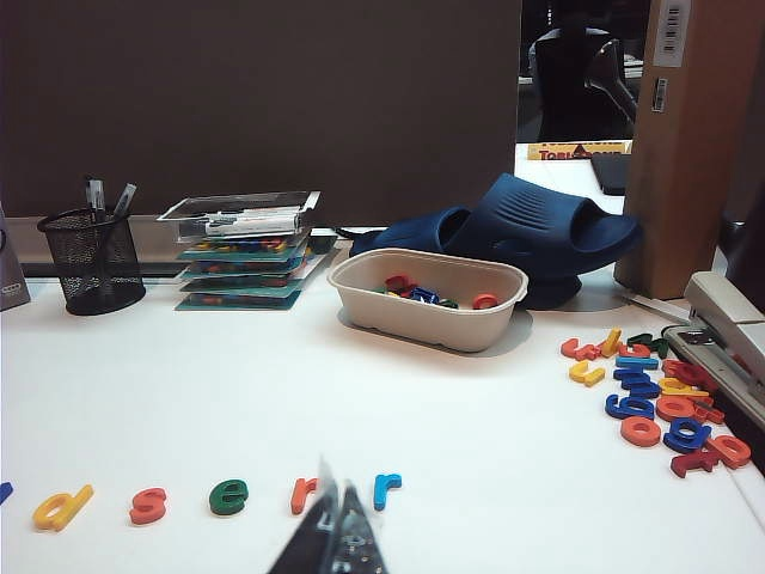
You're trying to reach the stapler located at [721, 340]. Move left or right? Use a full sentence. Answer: To bring the tool in line with the stapler located at [721, 340], nudge it right.
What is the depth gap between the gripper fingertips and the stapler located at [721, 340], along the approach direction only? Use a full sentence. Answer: The forward offset of the stapler located at [721, 340] from the gripper's fingertips along the gripper's pointing direction is 0.291 meters.
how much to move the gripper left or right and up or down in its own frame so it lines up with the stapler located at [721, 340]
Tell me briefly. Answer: It's 0.267 meters right and 0.183 meters down.
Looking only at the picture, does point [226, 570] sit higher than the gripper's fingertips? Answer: No.
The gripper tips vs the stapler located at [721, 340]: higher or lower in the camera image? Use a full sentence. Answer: In the camera image, the gripper tips appear lower than the stapler located at [721, 340].
